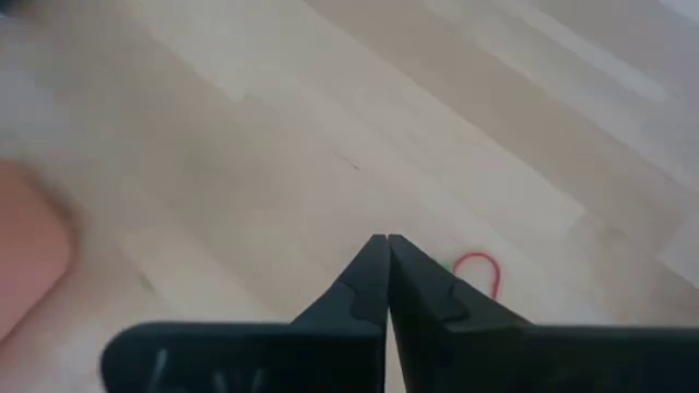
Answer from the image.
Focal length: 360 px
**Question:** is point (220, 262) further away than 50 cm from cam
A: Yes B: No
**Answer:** B

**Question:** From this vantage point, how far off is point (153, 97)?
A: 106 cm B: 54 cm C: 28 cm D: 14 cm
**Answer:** C

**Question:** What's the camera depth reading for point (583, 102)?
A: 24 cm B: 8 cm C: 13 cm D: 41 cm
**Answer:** A

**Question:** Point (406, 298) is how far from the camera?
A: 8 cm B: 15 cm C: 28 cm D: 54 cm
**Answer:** A

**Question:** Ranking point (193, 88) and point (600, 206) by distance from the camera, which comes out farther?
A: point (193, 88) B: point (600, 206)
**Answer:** A

